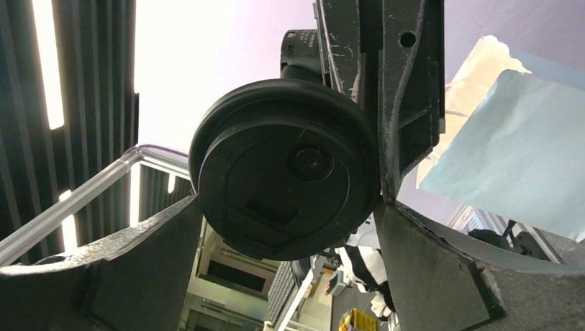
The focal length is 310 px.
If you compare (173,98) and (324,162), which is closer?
(324,162)

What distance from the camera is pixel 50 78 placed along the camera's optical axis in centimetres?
208.2

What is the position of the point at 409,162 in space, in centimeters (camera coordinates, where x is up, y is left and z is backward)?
(0.2, -6.3, -16.6)

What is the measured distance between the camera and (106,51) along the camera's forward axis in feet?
8.25

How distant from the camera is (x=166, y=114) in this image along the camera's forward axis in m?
0.85

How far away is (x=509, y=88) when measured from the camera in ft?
1.23

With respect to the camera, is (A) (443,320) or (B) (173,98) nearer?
(A) (443,320)

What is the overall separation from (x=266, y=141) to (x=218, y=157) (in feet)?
0.07

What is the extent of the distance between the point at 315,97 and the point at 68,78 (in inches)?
107.67

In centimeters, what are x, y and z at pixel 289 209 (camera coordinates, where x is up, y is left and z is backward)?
(-1.9, 0.1, -13.4)

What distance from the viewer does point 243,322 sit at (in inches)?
183.66

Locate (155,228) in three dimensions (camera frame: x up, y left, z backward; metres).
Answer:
(-0.020, 0.044, -0.099)

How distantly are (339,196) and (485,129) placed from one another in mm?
377

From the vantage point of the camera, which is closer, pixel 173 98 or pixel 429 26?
pixel 429 26

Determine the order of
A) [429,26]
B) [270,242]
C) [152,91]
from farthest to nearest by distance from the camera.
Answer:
[152,91], [429,26], [270,242]

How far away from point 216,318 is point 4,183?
3.46m

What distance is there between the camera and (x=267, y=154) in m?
0.12

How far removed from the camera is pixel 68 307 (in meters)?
0.06

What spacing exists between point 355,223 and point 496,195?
0.44 m

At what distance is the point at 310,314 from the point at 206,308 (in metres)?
1.84

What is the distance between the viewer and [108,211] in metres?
3.29

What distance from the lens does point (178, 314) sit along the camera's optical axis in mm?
119

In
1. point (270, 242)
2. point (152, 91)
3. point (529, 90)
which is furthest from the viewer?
point (152, 91)
